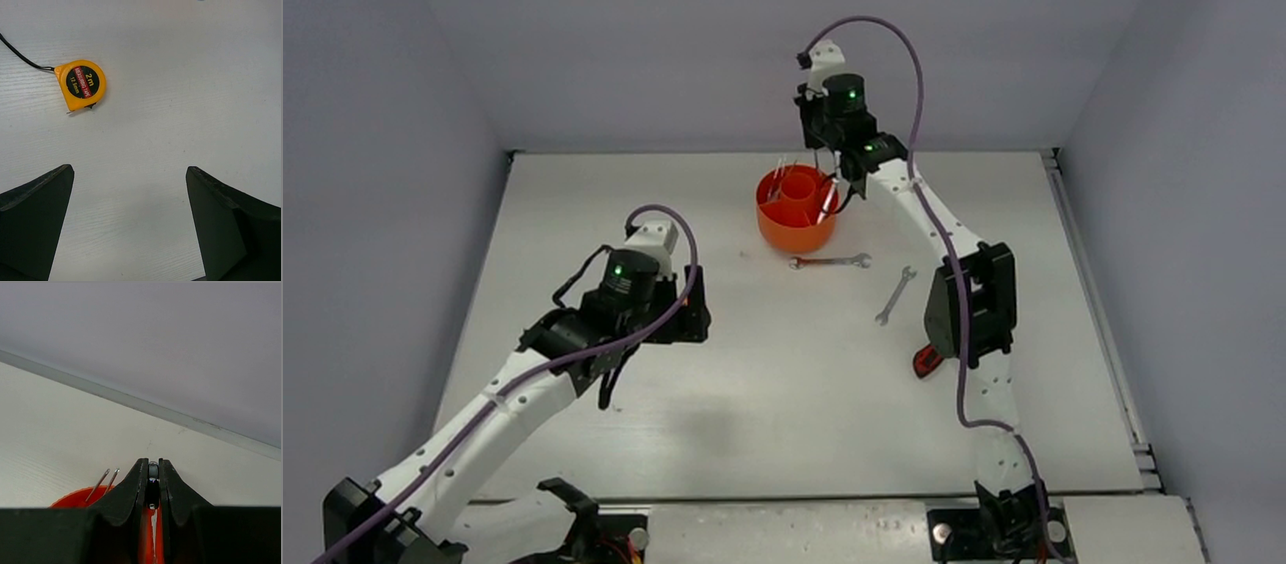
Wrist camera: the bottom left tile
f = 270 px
<question>I'm wondering how far the orange tub at [74, 500] is from the point at [161, 327].</question>
<answer>188 millimetres.</answer>
<question>Checking: how far is the point at [140, 327] from my camera right now?</question>
<answer>276 millimetres.</answer>
<question>Of the point at [155, 406] and the orange tub at [74, 500], which is a longer way from the camera?</question>
<answer>The point at [155, 406].</answer>
